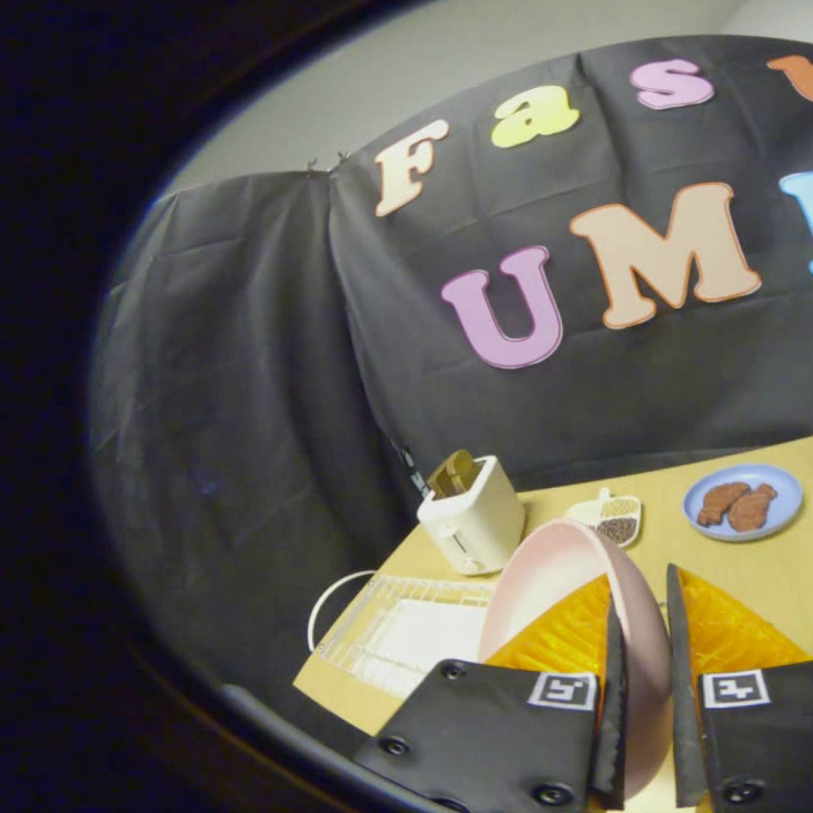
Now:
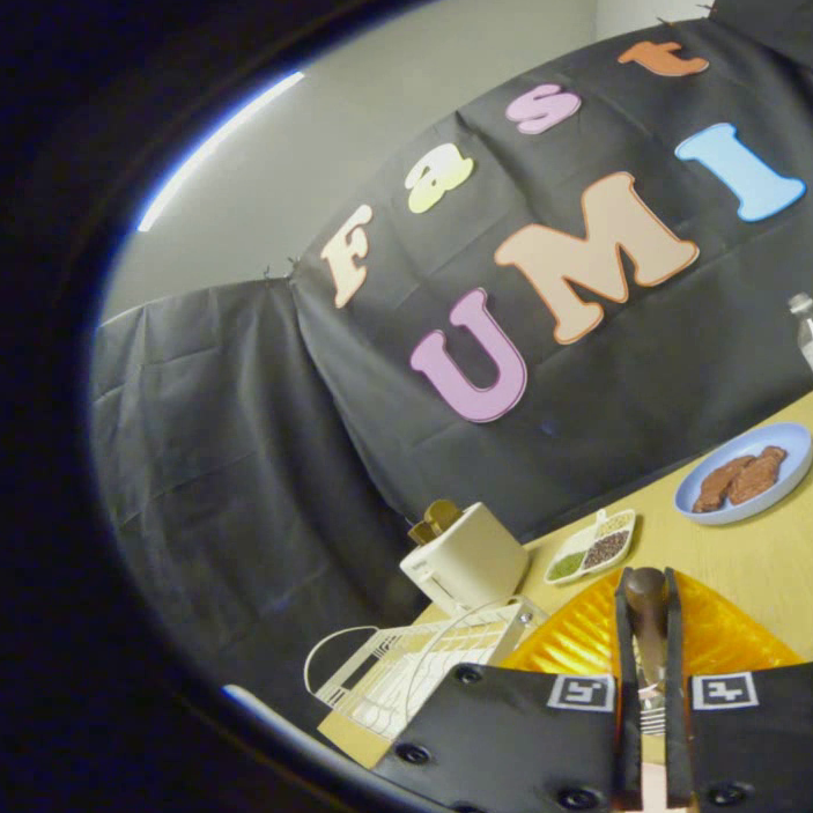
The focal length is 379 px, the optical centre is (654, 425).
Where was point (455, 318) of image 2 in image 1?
[505, 266]
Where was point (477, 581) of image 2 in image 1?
[490, 538]
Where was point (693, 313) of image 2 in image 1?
[733, 338]
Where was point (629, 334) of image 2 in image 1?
[668, 334]
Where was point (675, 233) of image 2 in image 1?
[748, 261]
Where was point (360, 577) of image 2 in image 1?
[341, 503]
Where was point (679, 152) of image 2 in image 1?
[784, 183]
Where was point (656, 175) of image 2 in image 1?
[753, 197]
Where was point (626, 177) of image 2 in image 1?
[726, 190]
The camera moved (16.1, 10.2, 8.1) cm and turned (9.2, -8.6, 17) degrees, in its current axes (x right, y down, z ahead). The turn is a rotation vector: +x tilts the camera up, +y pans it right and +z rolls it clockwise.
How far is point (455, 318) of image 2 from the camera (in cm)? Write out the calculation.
Same point in image 1: (505, 266)
Lens distortion: too large to triangulate
Depth: about 78.4 cm
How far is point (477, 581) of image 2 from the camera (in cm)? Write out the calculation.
Same point in image 1: (490, 538)
Lens distortion: too large to triangulate
Depth: about 46.6 cm
